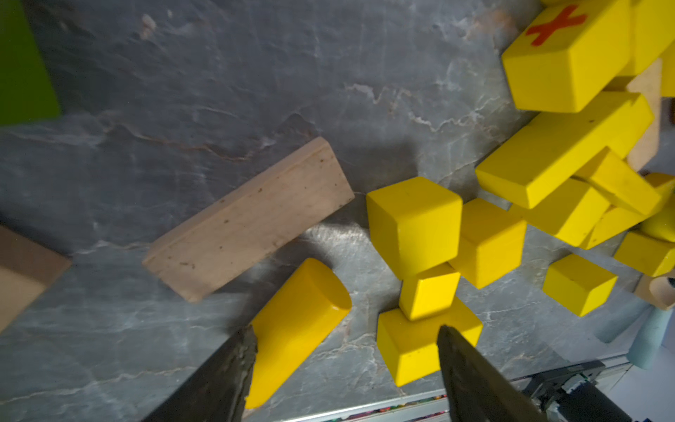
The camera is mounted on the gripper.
<question>Suppose the yellow cuboid at pixel 412,343 gets carried past the yellow rounded block at pixel 296,322 to its far side. Would it go right or left across the image?</question>
<answer>left</answer>
<question>Would shifting the yellow cuboid at pixel 412,343 to the left, in the camera's view, reduce its clearance from the yellow rounded block at pixel 296,322?</question>
<answer>yes</answer>
